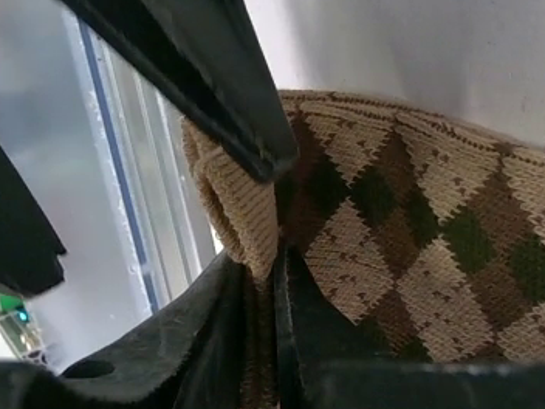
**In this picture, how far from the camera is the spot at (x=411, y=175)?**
Around 135 mm.

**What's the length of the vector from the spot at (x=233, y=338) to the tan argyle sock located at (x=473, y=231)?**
Around 54 mm.

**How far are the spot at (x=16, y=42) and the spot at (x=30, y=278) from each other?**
Around 355 mm.

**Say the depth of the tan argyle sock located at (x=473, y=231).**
Around 126 mm.

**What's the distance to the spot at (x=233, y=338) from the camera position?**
Around 116 mm.

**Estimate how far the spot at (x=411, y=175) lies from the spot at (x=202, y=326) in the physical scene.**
Around 63 mm.

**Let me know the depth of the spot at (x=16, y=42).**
Around 422 mm.

